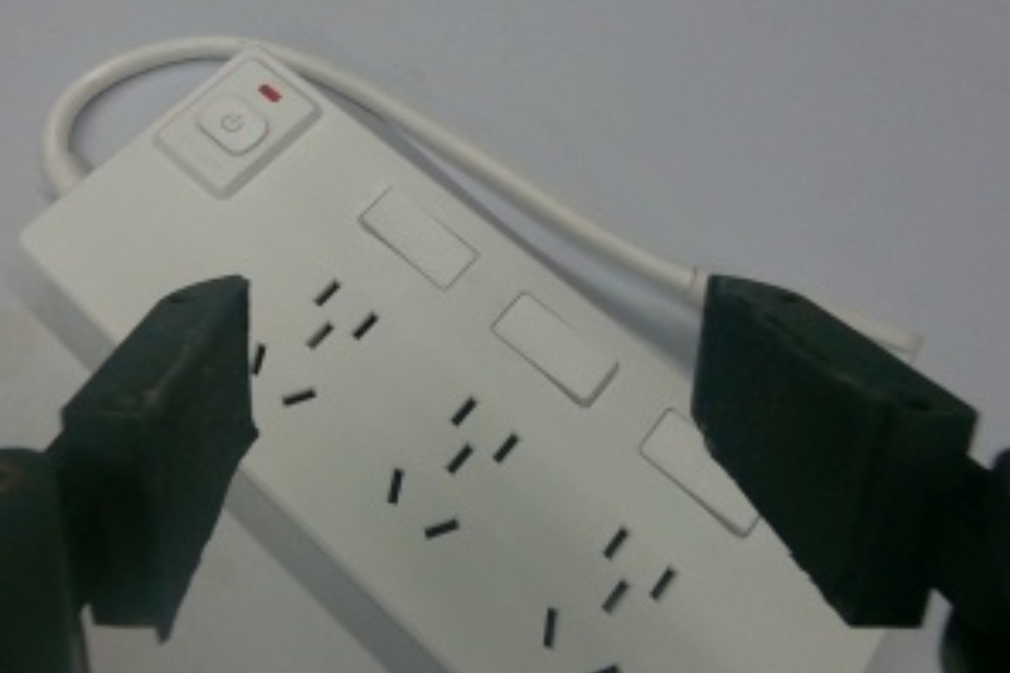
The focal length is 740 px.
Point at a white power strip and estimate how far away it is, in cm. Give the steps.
Position in the image: (484, 480)
Edge pixels: (311, 584), (591, 307)
Size in pixels = √((591 − 311)² + (584 − 307)²) = 394 px
Actual size ≈ 9.6 cm
Depth = focal length × actual size ÷ size in pixels = 740 × 9.6 ÷ 394 = 18.0 cm
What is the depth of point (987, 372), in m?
0.206
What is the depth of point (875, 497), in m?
0.070
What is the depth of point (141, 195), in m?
0.191
